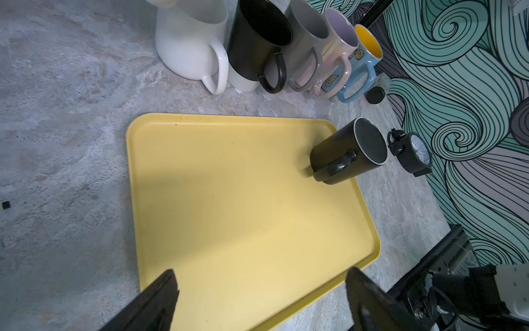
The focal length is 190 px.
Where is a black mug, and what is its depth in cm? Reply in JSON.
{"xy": [353, 152], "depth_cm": 27.7}
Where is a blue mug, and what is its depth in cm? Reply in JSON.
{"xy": [366, 56], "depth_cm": 36.9}
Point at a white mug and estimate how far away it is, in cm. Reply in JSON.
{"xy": [191, 23], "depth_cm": 22.3}
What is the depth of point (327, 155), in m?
0.323
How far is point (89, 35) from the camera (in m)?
0.243
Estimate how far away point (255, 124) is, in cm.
31.8
